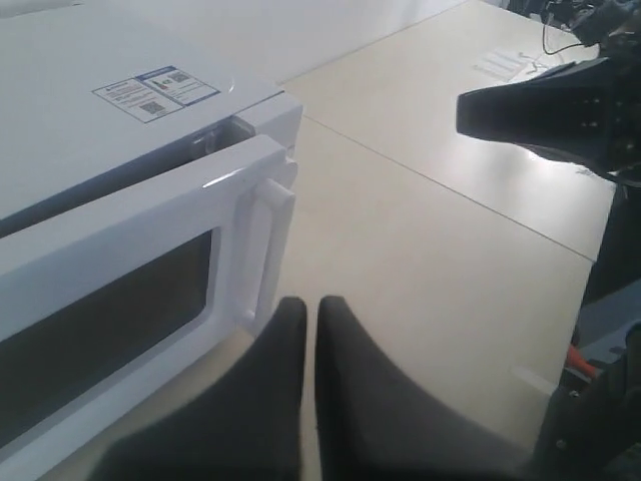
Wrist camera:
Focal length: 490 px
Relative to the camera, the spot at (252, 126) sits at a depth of 41 centimeters.
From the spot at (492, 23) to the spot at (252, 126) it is 148 centimeters.
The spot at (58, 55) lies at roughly 44 centimeters from the camera.
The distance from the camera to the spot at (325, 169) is 85 centimeters.
